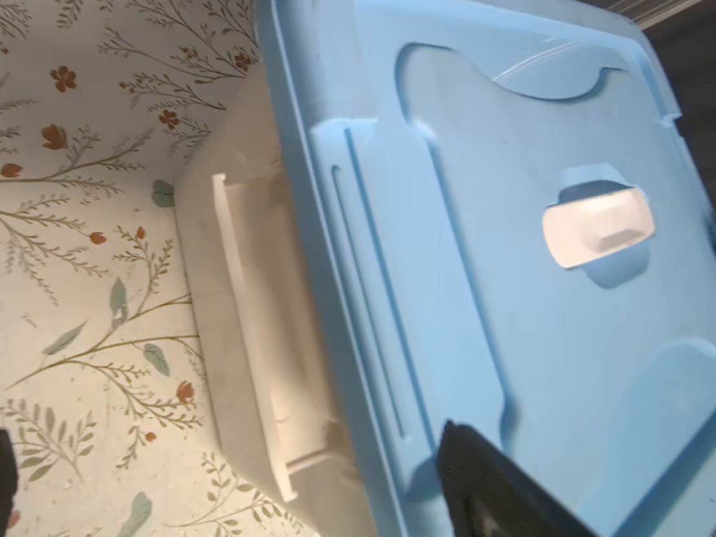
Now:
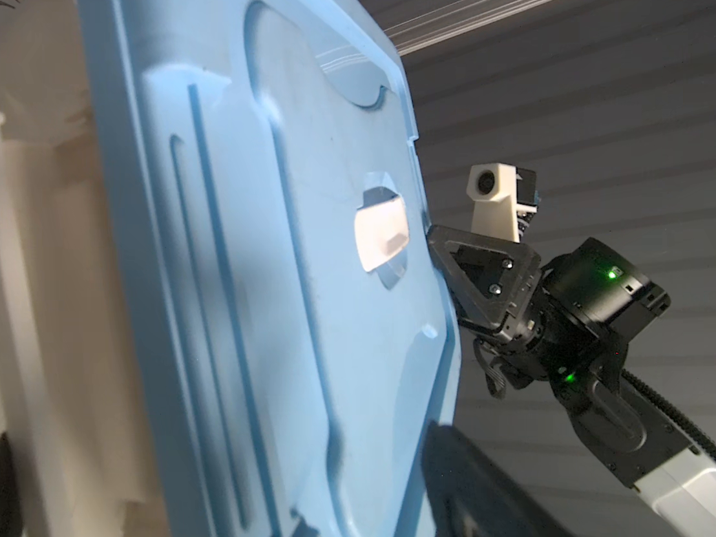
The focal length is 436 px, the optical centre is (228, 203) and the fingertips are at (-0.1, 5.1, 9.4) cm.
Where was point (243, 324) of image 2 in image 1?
[399, 297]
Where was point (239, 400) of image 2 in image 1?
[396, 348]
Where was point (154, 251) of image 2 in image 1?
[326, 247]
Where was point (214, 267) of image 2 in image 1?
[372, 256]
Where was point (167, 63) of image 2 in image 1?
[325, 120]
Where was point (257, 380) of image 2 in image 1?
[411, 338]
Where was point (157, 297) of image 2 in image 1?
[330, 277]
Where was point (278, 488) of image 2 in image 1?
[432, 416]
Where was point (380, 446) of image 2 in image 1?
[592, 439]
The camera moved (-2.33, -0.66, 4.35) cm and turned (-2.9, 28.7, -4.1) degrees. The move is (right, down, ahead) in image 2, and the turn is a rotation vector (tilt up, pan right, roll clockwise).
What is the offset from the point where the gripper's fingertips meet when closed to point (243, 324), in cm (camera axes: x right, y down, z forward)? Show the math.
Match in image 1: (399, 297)
Lens distortion: small
With the camera's turn undone = (399, 297) rotated by (2.9, -28.7, 4.1) degrees = (166, 273)
Disparity in x = 166 − 243 = -77 px
Pixels from centre = 166 − 228 = -62 px
Depth = (focal length × move right − pixels from centre × move ahead) ÷ disparity = (436 × (-2.33) − (-62) × 4.35) ÷ (-77) = (-1015.88 − (-269.7)) ÷ (-77) = -746.18 ÷ (-77) = 9.7 cm
Right of the camera ≈ 0.3 cm
Down from the camera ≈ 2.5 cm
Offset = (right, down, depth) − fingertips = (0.3, 2.5, 9.7) − (-0.1, 5.1, 9.4) = (0.4, -2.6, 0.3) cm
Between the fingers? no
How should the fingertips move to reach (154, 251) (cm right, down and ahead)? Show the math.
Match in image 1: (326, 247)
Lens distortion: small
With the camera's turn undone = (326, 247) rotated by (2.9, -28.7, 4.1) degrees = (100, 224)
Disparity in x = 100 − 154 = -54 px
Pixels from centre = 100 − 228 = -128 px
Depth = (focal length × move right − pixels from centre × move ahead) ÷ disparity = (436 × (-2.33) − (-128) × 4.35) ÷ (-54) = (-1015.88 − (-556.8)) ÷ (-54) = -459.08 ÷ (-54) = 8.5 cm
Right of the camera = (x − centre x) × depth ÷ focal length = (154 − 228) × 8.5 ÷ 436 = -1.4 cm
Down from the camera = (y − centre y) × depth ÷ focal length = (251 − 203) × 8.5 ÷ 436 = 0.9 cm
Offset = (right, down, depth) − fingertips = (-1.4, 0.9, 8.5) − (-0.1, 5.1, 9.4) = (-1.3, -4.2, -0.9) cm
Between the fingers? no
